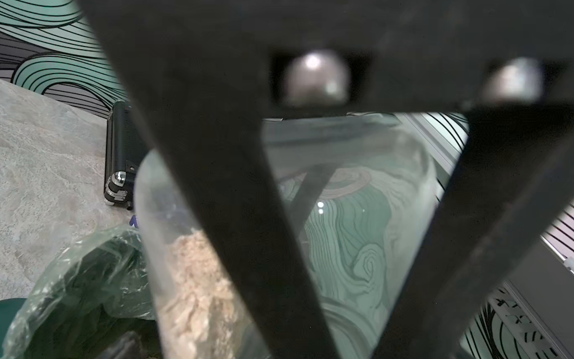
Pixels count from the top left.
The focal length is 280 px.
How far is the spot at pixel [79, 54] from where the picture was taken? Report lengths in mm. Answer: Approximately 512 mm.
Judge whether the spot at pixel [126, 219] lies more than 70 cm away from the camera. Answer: No.
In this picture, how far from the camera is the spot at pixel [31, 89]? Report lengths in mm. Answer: Approximately 520 mm.
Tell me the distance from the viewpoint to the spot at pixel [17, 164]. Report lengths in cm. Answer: Approximately 39 cm.
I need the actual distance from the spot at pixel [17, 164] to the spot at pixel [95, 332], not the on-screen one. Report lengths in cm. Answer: Approximately 36 cm.
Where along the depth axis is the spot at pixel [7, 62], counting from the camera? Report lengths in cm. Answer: Approximately 48 cm.
